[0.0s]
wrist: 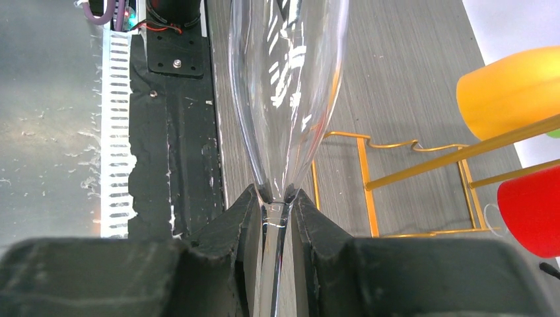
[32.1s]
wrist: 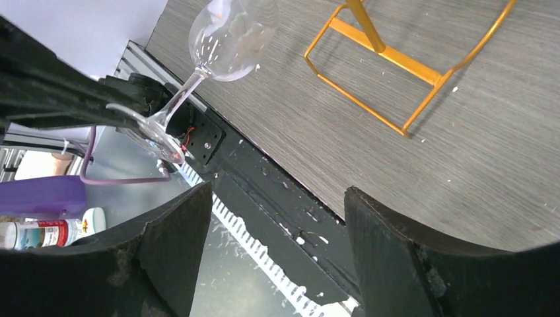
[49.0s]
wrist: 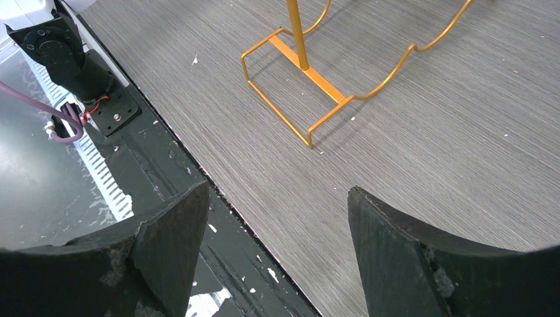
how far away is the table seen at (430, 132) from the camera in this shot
34.5 cm
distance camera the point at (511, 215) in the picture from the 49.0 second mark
29.5 cm
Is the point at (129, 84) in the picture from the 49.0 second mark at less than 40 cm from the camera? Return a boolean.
False
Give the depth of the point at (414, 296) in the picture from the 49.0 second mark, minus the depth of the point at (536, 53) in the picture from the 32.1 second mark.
-19.2 cm
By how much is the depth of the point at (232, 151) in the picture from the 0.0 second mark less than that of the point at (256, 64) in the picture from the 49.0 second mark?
6.6 cm
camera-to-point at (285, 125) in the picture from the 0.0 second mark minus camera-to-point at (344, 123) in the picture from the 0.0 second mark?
-34.1 cm
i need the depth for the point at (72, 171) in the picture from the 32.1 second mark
74.5 cm
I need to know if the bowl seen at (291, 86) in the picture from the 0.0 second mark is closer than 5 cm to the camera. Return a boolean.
False
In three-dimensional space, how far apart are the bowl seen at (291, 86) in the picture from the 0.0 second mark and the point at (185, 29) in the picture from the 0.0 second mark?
33.6 cm
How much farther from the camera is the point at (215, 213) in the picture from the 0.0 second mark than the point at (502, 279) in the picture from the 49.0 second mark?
29.5 cm
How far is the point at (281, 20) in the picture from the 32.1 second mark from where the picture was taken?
43.6 cm
